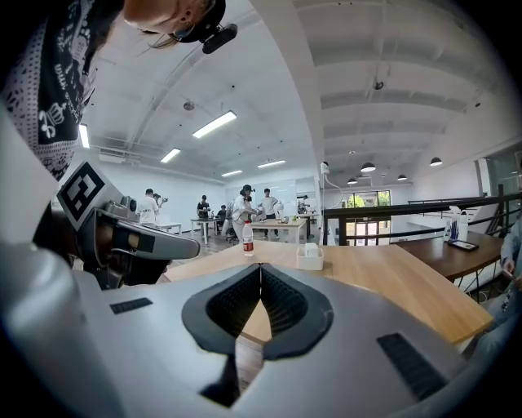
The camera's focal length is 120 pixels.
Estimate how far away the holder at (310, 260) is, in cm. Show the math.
Real span ≈ 11.8 cm
Edges: (296, 258), (323, 259)
Apparent span = √((323 - 296)² + (259 - 258)²) = 27 px
Distance = focal length · real span / apparent span = 120 · 11.8 / 27 = 52.4 cm
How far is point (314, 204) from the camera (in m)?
4.92
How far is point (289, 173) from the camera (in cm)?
541.8
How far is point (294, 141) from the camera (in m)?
4.30
